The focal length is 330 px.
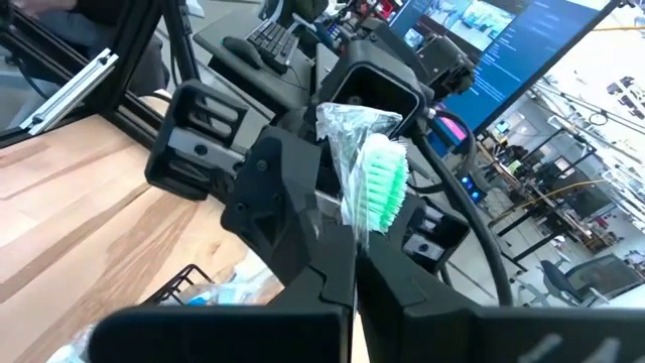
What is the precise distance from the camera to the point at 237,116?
0.17m

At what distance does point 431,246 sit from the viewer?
20.2 centimetres

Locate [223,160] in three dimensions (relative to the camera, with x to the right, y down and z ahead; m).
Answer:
(-0.051, -0.011, 0.169)

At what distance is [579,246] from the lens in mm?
4273

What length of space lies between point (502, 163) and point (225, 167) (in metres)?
5.44

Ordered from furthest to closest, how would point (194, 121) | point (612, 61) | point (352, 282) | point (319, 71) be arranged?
1. point (612, 61)
2. point (319, 71)
3. point (194, 121)
4. point (352, 282)

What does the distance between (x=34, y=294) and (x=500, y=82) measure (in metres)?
0.89

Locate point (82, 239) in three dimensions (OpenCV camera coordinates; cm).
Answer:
(-27.7, 6.5, 37.4)

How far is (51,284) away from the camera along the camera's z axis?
0.33m

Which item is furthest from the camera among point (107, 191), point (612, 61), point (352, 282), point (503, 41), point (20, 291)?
point (612, 61)

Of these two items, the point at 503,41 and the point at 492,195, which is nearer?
the point at 503,41

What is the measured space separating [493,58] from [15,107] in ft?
5.73

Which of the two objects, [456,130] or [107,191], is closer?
[107,191]

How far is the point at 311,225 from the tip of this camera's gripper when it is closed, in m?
0.02

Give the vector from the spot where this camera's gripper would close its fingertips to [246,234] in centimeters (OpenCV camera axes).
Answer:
(-4.7, 0.7, 5.0)

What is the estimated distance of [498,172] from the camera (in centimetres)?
485.9

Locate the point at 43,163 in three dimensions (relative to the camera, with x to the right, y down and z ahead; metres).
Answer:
(-0.346, -0.024, 0.404)

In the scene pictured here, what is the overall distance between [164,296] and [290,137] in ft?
0.77

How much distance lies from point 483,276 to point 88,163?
406.4 centimetres

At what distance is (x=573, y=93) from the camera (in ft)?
14.35

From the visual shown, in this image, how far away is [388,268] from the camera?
0.242 feet

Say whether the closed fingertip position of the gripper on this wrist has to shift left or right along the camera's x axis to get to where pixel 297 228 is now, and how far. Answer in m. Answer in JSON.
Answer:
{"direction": "left", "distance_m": 0.020}

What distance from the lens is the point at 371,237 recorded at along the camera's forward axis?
94mm

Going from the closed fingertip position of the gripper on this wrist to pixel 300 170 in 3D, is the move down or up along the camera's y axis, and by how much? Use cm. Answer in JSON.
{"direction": "up", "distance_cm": 2.4}

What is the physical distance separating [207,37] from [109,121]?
1.328ft

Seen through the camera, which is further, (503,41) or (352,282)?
(503,41)

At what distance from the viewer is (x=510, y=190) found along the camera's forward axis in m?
4.74
